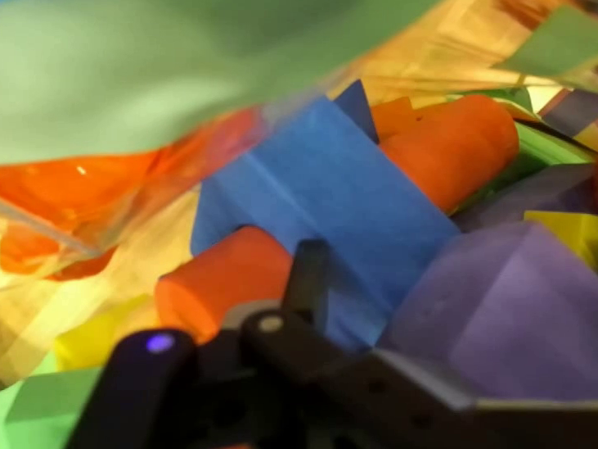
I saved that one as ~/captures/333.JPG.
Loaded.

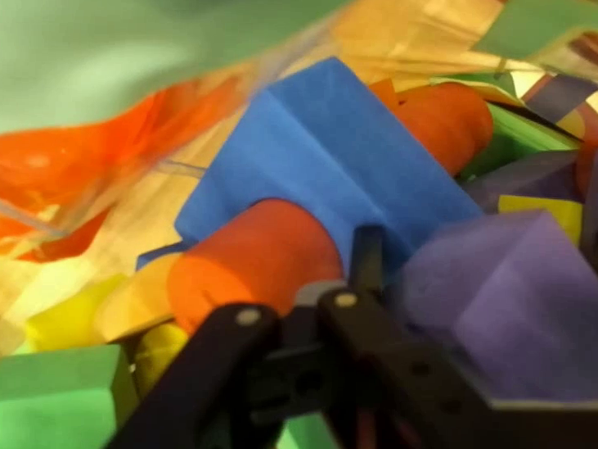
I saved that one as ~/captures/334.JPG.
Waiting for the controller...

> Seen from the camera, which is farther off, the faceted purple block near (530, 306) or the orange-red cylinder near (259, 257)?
the orange-red cylinder
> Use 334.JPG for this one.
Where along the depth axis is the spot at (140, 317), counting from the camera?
8in
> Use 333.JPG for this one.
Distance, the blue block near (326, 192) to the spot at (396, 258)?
1in
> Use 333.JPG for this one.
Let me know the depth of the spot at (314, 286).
5in
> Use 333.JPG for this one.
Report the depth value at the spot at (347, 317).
7in
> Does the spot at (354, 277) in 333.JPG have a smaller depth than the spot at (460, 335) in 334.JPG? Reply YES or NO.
NO
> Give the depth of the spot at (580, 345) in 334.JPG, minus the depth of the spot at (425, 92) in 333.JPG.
-8in
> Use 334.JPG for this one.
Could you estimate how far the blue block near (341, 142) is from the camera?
7in
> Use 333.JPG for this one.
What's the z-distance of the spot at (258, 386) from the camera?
4in
